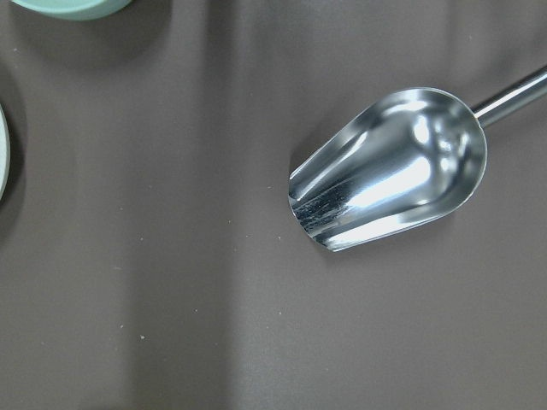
The metal scoop near 393,166 sits 30.1 cm from the camera.
The straight-line distance between the metal scoop near 393,166 and the spot at pixel 514,137 is 10.7 cm.
The direct distance between the spot at pixel 235,232 and the spot at pixel 197,357 works out to 10.9 cm.
The Euclidean distance from the spot at pixel 220,177 to the spot at pixel 136,288 measures 11.6 cm.
The estimated depth of the spot at pixel 197,357 from the camera is 33.0 cm.
The distance between the camera and the spot at pixel 83,42 comes out to 32.2 cm.
